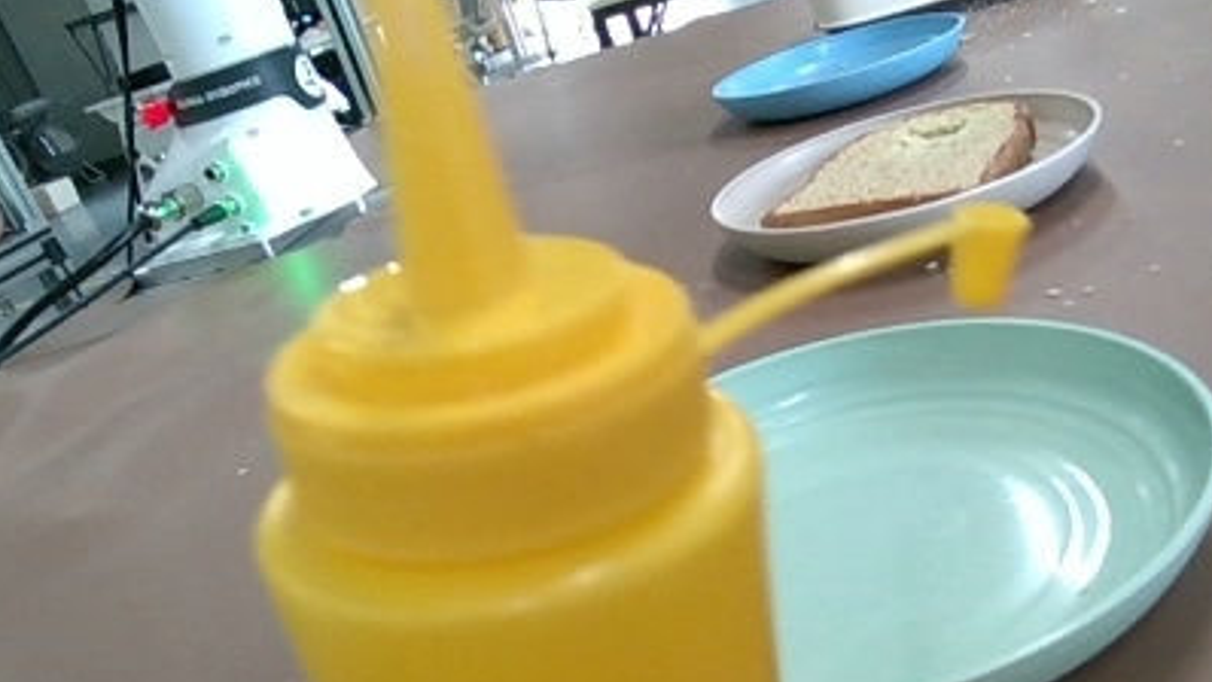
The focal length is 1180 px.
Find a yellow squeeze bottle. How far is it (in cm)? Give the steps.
Location: (510, 537)
Opposite edges: (276, 597), (761, 554)
Span in pixels = √((761 - 276)² + (597 - 554)²) = 487 px
Real span ≈ 3.8 cm
Depth = focal length · real span / span in pixels = 1180 · 3.8 / 487 = 9.2 cm
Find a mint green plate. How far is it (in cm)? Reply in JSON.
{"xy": [991, 488], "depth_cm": 33.7}
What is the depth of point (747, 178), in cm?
65.3
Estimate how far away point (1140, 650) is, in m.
0.268
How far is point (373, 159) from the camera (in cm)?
135.4
